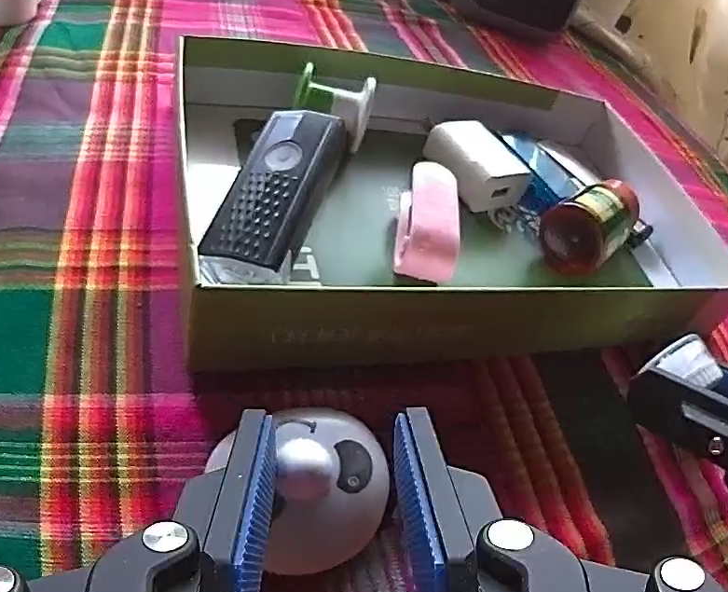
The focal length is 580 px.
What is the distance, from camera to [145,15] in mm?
296

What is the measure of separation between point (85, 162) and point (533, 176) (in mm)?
197

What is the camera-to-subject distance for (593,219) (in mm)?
216

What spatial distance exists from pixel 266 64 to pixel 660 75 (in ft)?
1.723

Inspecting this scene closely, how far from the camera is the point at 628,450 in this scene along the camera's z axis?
0.607 ft

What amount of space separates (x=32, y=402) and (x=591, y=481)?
0.559 feet

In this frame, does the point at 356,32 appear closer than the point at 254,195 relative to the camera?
No

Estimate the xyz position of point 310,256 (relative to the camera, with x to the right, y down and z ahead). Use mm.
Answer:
(-18, -13, 197)

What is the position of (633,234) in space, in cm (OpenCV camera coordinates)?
(13.4, -3.0, 26.3)

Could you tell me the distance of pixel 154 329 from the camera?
0.162 m

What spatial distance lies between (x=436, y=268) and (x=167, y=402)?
97 mm

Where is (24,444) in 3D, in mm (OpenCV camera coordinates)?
(-87, 39, 127)

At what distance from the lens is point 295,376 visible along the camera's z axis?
16.7 centimetres

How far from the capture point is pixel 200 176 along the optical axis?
0.210 m

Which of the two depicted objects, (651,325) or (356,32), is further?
(356,32)

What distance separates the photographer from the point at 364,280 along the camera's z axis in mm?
199

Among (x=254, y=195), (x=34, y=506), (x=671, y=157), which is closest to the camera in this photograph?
(x=34, y=506)

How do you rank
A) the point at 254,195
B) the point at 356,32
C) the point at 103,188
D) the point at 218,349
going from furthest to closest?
the point at 356,32, the point at 103,188, the point at 254,195, the point at 218,349

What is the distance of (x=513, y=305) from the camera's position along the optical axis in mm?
168

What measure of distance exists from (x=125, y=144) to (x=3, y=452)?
0.448 ft

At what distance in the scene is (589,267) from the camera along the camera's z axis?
0.736 feet

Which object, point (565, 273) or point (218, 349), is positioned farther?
point (565, 273)

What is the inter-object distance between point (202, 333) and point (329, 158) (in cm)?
7.2
